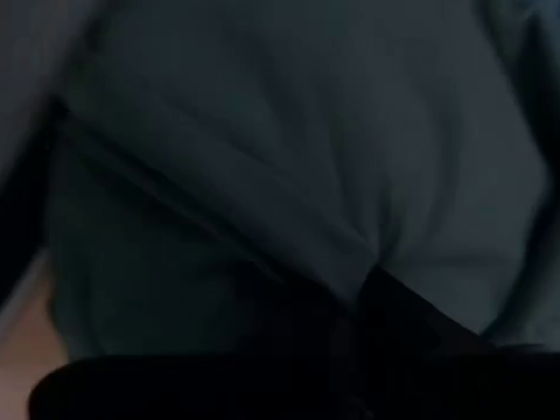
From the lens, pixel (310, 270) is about 10.2 centimeters away.
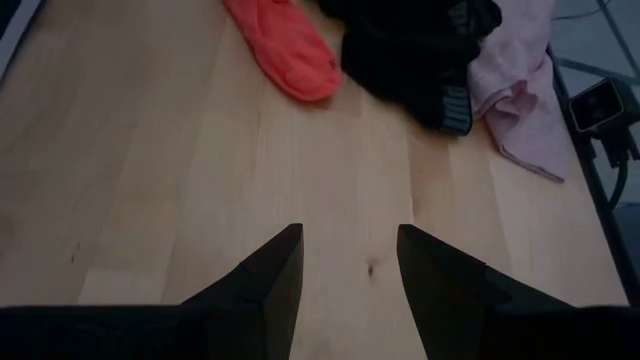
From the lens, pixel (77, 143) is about 20.9 centimeters away.
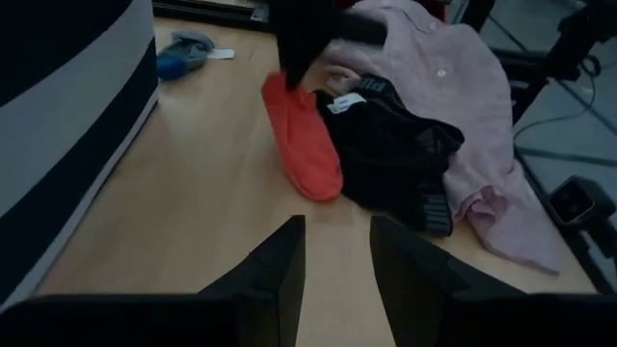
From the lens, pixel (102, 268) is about 25.3 centimeters away.
